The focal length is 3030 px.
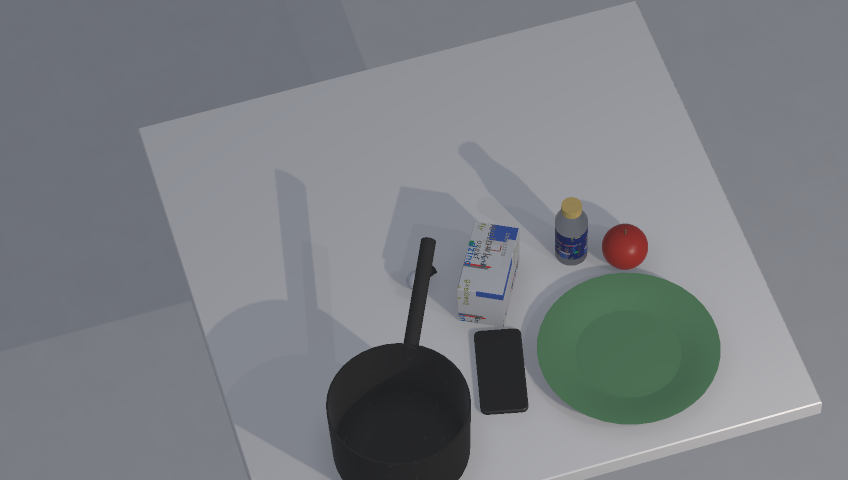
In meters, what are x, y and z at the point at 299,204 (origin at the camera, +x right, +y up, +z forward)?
(-0.186, 0.053, 4.516)

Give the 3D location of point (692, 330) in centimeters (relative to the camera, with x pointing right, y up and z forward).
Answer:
(38.6, -13.0, 434.5)

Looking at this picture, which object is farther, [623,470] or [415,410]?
[623,470]

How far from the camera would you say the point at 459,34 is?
18.999 feet

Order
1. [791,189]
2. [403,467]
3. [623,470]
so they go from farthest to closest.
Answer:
[791,189] > [623,470] > [403,467]

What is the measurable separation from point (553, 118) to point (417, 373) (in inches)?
21.15

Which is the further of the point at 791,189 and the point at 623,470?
the point at 791,189

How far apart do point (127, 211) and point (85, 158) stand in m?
0.152

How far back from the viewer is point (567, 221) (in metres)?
4.361

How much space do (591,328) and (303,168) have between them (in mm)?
521

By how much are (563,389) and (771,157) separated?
1427mm

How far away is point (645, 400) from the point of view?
14.049 feet

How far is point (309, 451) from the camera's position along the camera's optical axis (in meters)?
4.258

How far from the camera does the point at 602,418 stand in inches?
167.39

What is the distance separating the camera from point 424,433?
167.90 inches

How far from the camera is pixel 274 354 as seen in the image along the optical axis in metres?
4.357

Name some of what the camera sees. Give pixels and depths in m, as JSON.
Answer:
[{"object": "phone", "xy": [501, 371], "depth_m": 4.318}, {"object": "pot", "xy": [401, 404], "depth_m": 4.295}]

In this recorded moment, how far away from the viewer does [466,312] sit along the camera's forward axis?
4361 mm
